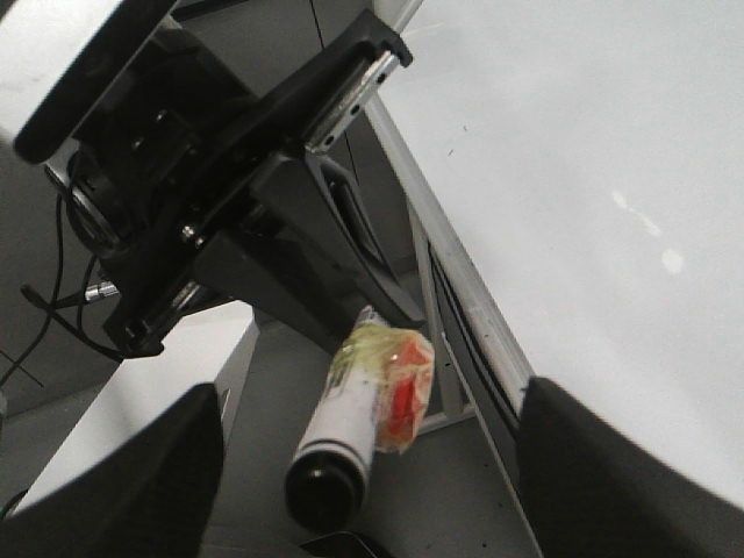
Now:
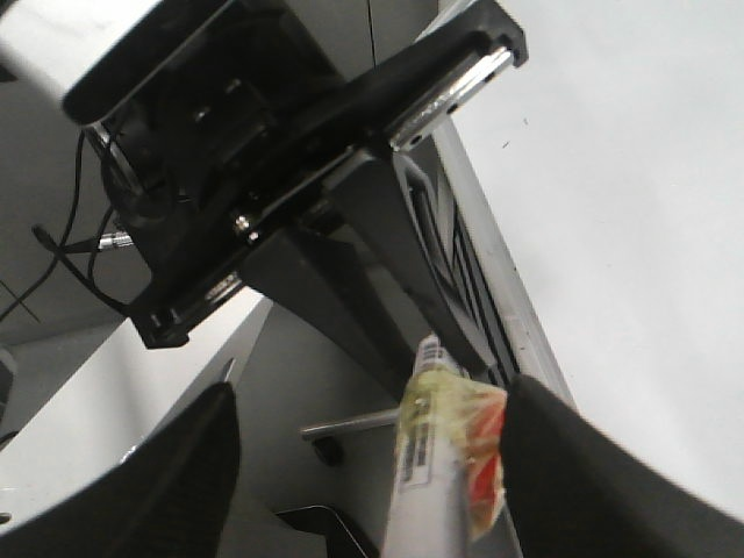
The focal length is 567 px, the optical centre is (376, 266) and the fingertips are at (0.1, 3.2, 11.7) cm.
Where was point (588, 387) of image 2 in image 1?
[547, 362]
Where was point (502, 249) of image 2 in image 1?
[458, 247]
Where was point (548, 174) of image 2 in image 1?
[489, 174]
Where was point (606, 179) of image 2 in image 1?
[537, 171]
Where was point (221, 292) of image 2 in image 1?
[184, 298]
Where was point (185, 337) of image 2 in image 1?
[160, 346]
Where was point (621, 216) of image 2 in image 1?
[554, 202]
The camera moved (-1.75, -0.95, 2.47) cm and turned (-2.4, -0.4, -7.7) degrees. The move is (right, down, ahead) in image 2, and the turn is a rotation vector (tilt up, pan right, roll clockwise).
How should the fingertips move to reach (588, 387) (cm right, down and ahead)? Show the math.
Match in image 1: (547, 362)
Lens distortion: small
Corrected for the turn = (547, 362) rotated by (2.4, 0.4, 7.7) degrees = (537, 360)
Disparity in x = 537 − 588 = -51 px
Pixels from centre = 537 − 376 = 161 px
Depth = (focal length × move right − pixels from centre × move ahead) / disparity = (567 × (-1.75) − 161 × 2.47) / (-51) = (-992.25 − 397.67) / (-51) = -1389.92 / (-51) = 27.3 cm
Right of the camera = (x − centre x) × depth / focal length = (588 − 376) × 27.3 / 567 = 10.2 cm
Down from the camera = (y − centre y) × depth / focal length = (387 − 266) × 27.3 / 567 = 5.8 cm
Offset = (right, down, depth) − fingertips = (10.2, 5.8, 27.3) − (0.1, 3.2, 11.7) = (10.1, 2.6, 15.6) cm
Between the fingers? no
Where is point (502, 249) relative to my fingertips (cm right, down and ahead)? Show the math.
Match in image 1: (458, 247)
Lens distortion: small
Corrected for the turn = (458, 247) rotated by (2.4, 0.4, 7.7) degrees = (466, 235)
Disparity in x = 466 − 502 = -36 px
Pixels from centre = 466 − 376 = 90 px
Depth = (focal length × move right − pixels from centre × move ahead) / disparity = (567 × (-1.75) − 90 × 2.47) / (-36) = (-992.25 − 222.3) / (-36) = -1214.55 / (-36) = 33.7 cm
Right of the camera = (x − centre x) × depth / focal length = (502 − 376) × 33.7 / 567 = 7.5 cm
Down from the camera = (y − centre y) × depth / focal length = (249 − 266) × 33.7 / 567 = -1.0 cm
Offset = (right, down, depth) − fingertips = (7.5, -1.0, 33.7) − (0.1, 3.2, 11.7) = (7.4, -4.2, 22.0) cm
Between the fingers? no
